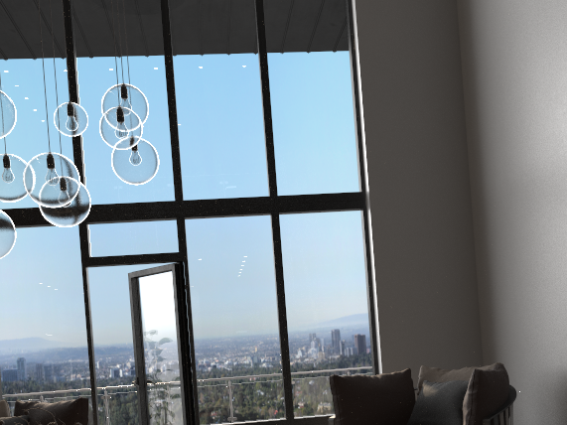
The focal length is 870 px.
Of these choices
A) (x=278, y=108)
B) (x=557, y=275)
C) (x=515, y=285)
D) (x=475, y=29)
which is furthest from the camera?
(x=278, y=108)

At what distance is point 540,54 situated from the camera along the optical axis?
6.35 metres

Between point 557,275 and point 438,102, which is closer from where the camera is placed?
point 557,275

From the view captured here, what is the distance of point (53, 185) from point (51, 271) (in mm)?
4266

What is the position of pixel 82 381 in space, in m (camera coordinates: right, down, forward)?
(-1.80, 1.52, 7.81)

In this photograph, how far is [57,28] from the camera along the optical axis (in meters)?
8.30

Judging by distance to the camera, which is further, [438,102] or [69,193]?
[438,102]

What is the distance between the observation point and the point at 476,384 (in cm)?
565

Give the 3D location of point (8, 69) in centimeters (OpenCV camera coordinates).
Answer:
(-243, -124, 820)

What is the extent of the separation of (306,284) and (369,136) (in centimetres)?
147

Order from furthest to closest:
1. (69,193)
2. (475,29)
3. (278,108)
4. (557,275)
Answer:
1. (278,108)
2. (475,29)
3. (557,275)
4. (69,193)

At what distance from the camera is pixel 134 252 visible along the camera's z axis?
803cm

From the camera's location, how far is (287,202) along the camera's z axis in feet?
26.6

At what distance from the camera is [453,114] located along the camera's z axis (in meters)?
8.19

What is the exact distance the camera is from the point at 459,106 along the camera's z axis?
8.21 metres

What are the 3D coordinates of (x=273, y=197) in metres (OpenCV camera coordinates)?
(-0.09, -0.13, 8.11)

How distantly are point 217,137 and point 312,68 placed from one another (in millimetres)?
1107

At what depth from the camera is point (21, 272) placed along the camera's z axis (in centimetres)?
792

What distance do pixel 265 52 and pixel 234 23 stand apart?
0.41 meters

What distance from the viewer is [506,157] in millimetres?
7095

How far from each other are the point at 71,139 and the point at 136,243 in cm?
109

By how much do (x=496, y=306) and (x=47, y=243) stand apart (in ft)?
13.2

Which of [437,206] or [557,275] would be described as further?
[437,206]
